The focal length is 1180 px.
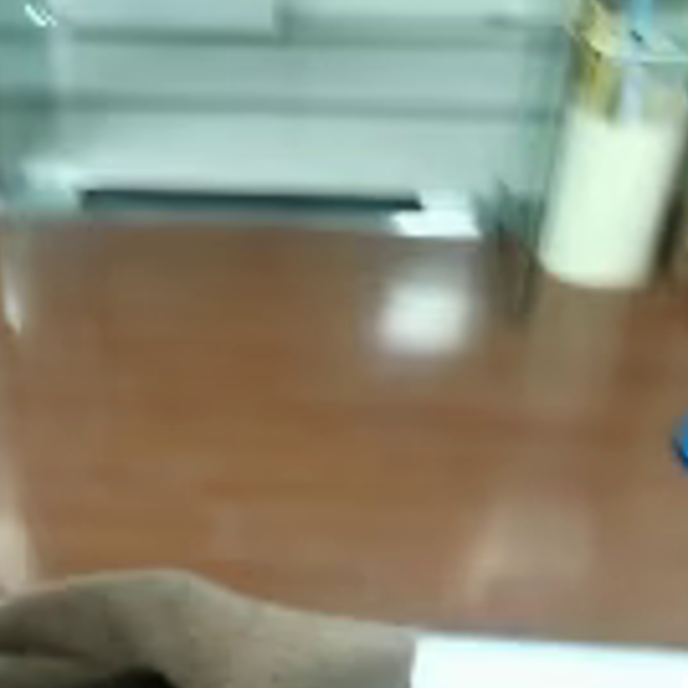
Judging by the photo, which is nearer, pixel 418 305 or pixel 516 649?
pixel 516 649

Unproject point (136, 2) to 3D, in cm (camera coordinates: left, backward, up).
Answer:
(24.0, -138.1, 39.3)

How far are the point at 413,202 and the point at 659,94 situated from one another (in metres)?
0.33

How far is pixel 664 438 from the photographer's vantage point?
1118 mm

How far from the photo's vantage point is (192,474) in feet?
3.38

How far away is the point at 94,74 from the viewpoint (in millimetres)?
1436

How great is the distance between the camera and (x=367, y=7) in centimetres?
139.1

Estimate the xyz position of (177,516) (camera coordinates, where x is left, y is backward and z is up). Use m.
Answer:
(0.141, -0.985, -0.146)

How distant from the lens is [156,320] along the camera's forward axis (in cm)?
123.7

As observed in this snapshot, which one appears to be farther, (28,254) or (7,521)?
(28,254)

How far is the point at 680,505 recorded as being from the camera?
103.9cm

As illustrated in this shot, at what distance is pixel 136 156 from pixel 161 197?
0.232 feet

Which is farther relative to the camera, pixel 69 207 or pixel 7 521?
pixel 69 207

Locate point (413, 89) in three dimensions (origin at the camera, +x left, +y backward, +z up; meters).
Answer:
(-0.078, -1.440, 0.297)

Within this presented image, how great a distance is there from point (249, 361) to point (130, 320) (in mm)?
145

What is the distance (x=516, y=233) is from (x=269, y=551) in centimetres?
59.5

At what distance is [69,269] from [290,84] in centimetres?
35.4

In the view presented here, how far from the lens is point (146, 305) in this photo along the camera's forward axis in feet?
4.13

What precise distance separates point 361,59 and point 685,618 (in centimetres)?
77.5

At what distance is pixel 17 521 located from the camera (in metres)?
0.97

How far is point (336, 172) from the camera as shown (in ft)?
4.91
